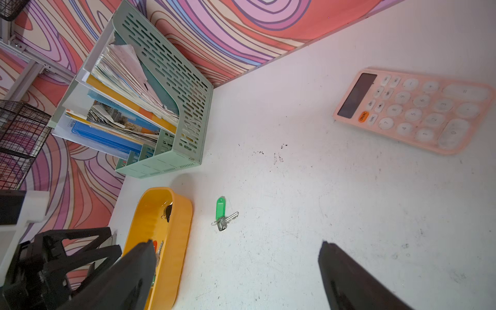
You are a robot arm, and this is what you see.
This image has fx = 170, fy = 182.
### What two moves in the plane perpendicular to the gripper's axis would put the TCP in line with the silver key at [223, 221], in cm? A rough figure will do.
left by 4, then down by 18

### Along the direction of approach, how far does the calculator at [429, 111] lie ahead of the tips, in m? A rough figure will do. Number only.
0.15

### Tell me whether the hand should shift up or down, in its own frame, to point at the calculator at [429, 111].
up

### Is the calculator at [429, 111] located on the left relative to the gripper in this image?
No.

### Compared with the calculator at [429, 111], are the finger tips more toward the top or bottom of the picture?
Bottom.

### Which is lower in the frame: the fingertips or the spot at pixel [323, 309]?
The spot at pixel [323, 309].

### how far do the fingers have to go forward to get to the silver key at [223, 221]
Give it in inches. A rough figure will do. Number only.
8

